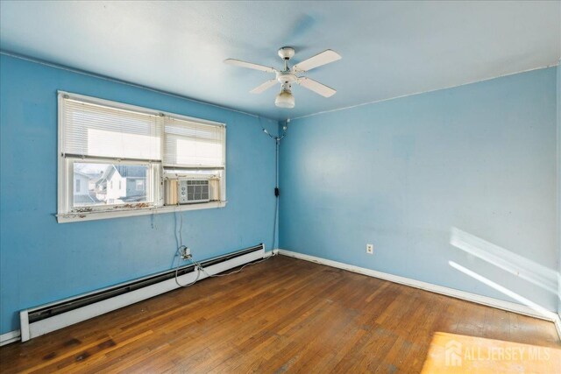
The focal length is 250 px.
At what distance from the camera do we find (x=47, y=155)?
2.22 meters

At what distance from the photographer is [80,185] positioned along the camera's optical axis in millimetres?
2416

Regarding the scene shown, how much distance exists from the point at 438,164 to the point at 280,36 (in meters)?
2.32

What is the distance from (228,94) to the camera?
3064mm

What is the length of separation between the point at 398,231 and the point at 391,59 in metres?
2.06

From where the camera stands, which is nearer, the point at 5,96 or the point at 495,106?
the point at 5,96

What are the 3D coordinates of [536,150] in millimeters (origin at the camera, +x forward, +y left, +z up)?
(2416, -2462, 355)

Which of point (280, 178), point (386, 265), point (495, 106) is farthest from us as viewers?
point (280, 178)

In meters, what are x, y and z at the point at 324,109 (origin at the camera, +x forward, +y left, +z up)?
(3.79, -0.67, 1.17)

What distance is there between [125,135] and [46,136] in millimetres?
629

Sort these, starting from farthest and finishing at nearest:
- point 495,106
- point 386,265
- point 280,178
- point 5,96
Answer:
1. point 280,178
2. point 386,265
3. point 495,106
4. point 5,96

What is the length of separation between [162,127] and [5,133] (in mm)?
1277

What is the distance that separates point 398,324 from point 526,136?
221 cm

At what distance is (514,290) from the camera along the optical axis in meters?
2.51

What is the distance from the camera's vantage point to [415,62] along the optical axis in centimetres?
226

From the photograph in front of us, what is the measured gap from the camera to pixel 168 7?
1530 mm

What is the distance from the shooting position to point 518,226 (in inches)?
98.3

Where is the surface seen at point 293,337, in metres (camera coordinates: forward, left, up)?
(2.13, -0.11, -1.28)

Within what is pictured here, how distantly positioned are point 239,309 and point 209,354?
670 millimetres

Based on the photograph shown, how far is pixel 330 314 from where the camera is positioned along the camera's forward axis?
2.49m

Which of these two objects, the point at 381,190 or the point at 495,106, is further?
the point at 381,190

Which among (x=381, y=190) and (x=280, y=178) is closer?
(x=381, y=190)

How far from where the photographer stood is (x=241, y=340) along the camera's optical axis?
209cm
